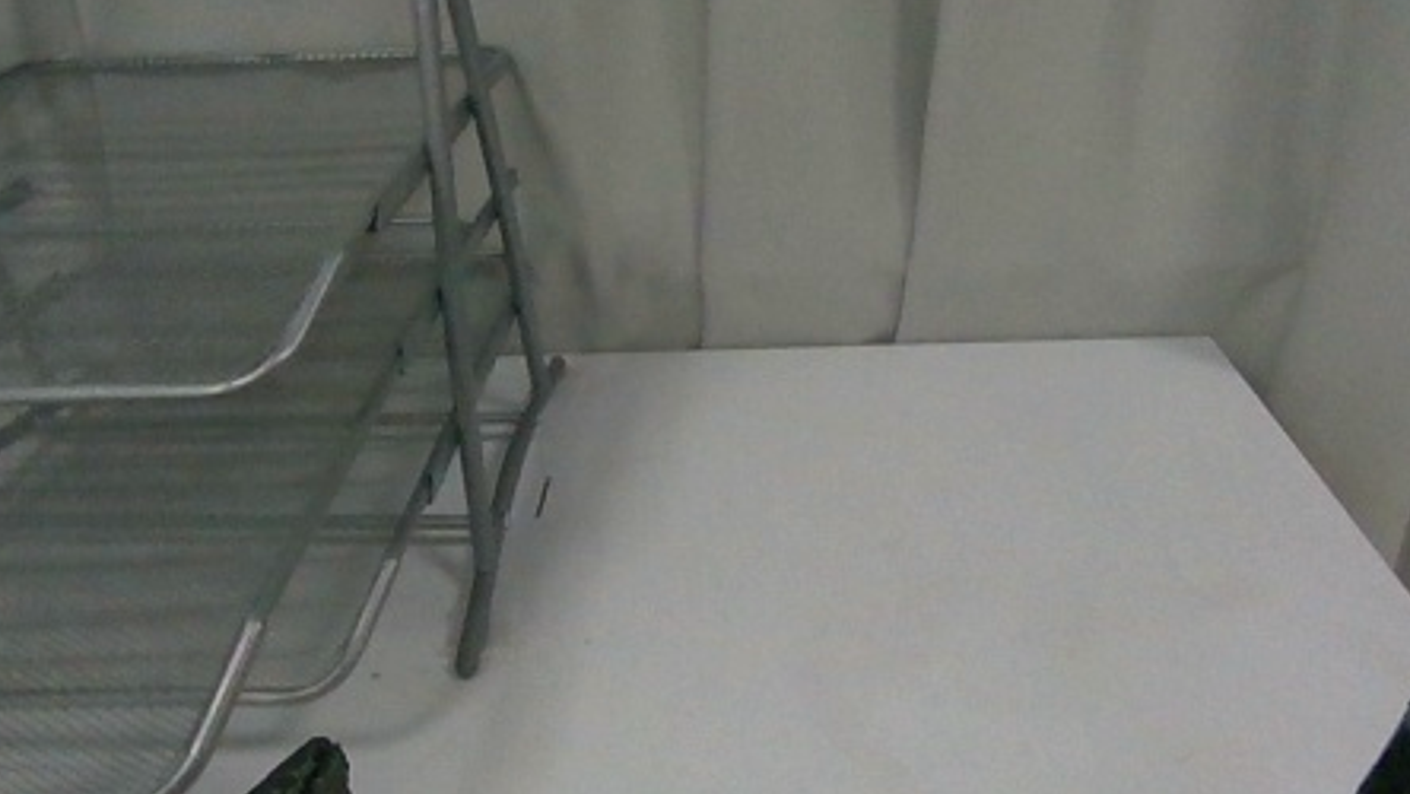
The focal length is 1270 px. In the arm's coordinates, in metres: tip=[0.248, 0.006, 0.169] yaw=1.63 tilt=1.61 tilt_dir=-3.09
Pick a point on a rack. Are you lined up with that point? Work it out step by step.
Rack: at (452, 322)
Spot straight below the gripper: below the image
Error right in the image ≈ -0.115 m
Error up in the image ≈ 0.392 m
Image right, in the arm's axes = (cos(yaw), sin(yaw)) = (cos(1.63), sin(1.63)) = (-0.059, 0.998)
Image up, in the arm's axes = (-sin(yaw), cos(yaw)) = (-0.998, -0.059)
Move = error right × image right + error up × image up = -0.115 × (-0.059, 0.998) + 0.392 × (-0.998, -0.059) = (-0.384, -0.138) m
Target = tip + move = (0.248, 0.006) + (-0.384, -0.138) = (-0.136, -0.132) m
Distance to move = √((-0.384)² + (-0.138)²) = 0.408 m
Lined up (within 0.02 m)? 0.408 ≥ 0.02, so no
